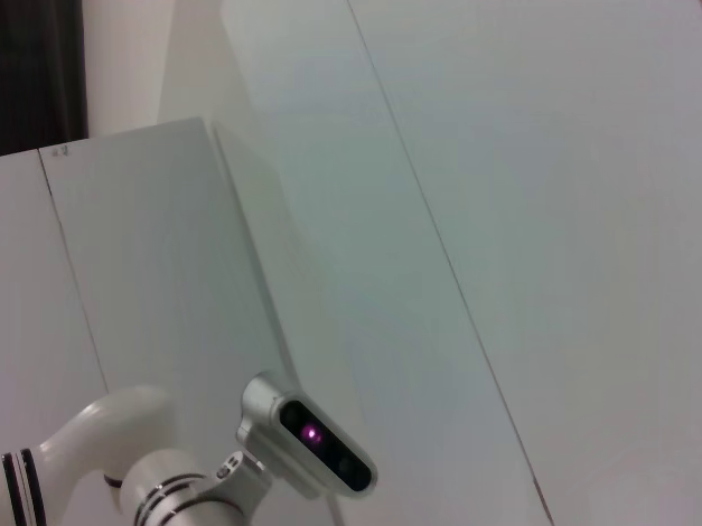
The spot at (400,382) is farther from the camera than the spot at (477,243) by 23.9 cm.
The spot at (11,281) sits 149.6 cm from the camera.
Depth comparison of the spot at (447,119) and the spot at (288,313): the farther is the spot at (288,313).
Between the spot at (113,222) and the spot at (419,15), the more distant from the lens is the spot at (113,222).
The distance from the spot at (477,243) to the spot at (113,222) is 110.6 cm.
The actual distance between the spot at (288,313) and the spot at (11,281) is close to 60.3 cm.
Measured in 3D, the distance from the spot at (400,382) to the spot at (447,119) is 39.9 cm.
